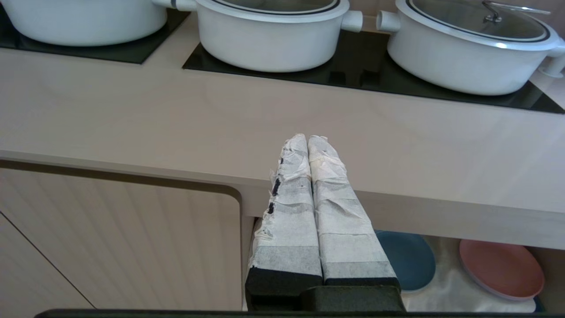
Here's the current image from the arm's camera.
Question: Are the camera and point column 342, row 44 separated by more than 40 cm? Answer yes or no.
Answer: Yes

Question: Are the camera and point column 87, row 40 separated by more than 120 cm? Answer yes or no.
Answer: No

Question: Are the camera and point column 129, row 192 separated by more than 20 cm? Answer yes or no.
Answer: Yes

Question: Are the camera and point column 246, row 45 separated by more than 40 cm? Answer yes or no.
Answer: Yes

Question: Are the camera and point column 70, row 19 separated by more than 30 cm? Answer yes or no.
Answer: Yes

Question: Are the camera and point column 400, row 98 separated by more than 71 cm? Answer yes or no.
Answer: No

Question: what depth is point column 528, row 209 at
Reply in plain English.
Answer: 38.8 cm from the camera.

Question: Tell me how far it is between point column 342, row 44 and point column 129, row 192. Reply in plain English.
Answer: Roughly 58.8 cm in a straight line.

